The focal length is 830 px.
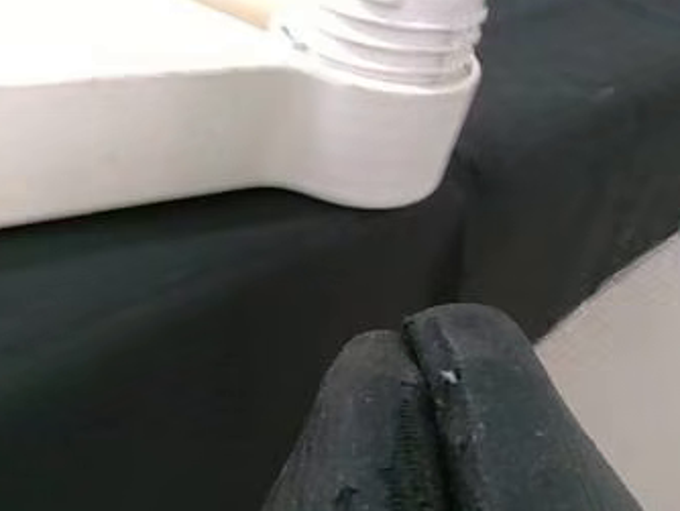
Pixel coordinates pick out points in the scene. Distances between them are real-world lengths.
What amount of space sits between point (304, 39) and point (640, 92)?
0.689 ft

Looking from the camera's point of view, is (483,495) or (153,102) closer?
(483,495)

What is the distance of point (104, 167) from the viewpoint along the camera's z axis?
0.680 ft

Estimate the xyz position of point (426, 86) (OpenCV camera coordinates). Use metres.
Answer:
(0.025, -0.047, 0.232)

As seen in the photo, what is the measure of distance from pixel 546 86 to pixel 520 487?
1.004 feet

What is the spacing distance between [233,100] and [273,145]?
0.076ft

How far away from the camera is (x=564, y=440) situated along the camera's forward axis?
6.8cm

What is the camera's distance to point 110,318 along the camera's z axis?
0.209 metres

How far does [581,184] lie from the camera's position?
35.4 centimetres

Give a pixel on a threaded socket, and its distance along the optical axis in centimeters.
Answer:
(393, 39), 22.1 centimeters

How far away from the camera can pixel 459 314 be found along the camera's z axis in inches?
3.44

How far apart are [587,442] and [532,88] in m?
0.289

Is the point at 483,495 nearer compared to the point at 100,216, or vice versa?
the point at 483,495

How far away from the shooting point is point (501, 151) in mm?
299

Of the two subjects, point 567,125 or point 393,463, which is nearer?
point 393,463

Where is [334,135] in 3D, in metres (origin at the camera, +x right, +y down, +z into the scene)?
(-0.001, -0.034, 0.236)

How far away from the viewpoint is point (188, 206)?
0.238 meters

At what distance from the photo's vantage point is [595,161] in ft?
1.169
